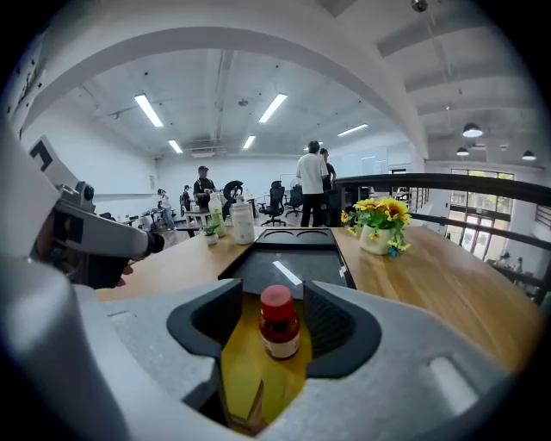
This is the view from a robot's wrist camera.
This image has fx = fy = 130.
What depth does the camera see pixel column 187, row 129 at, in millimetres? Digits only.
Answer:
3434
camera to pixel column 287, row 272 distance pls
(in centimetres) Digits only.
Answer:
21.8
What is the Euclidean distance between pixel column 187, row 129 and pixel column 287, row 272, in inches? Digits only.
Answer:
212.9
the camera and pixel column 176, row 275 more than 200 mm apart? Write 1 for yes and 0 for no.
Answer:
1
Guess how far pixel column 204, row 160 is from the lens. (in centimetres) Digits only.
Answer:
512.1
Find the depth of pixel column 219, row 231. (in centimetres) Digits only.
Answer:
61.5
